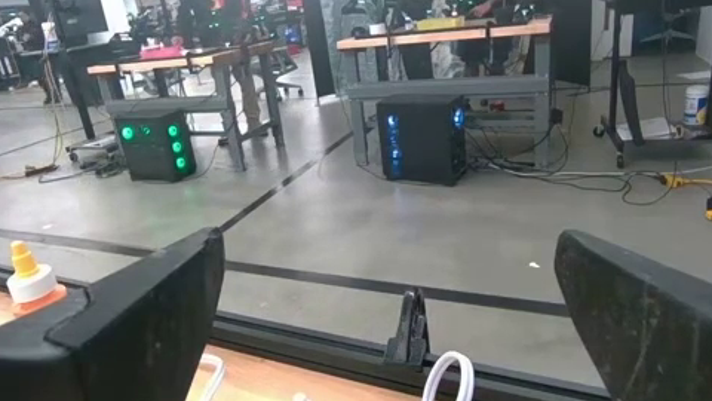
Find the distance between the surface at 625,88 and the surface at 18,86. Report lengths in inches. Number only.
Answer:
215.5
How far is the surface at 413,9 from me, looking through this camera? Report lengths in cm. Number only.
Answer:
268.7
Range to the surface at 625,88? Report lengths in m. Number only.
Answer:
2.773
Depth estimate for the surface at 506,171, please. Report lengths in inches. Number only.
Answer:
112.2
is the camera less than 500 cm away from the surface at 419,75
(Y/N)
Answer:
Y
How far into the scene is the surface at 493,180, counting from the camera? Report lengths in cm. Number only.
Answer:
274.7
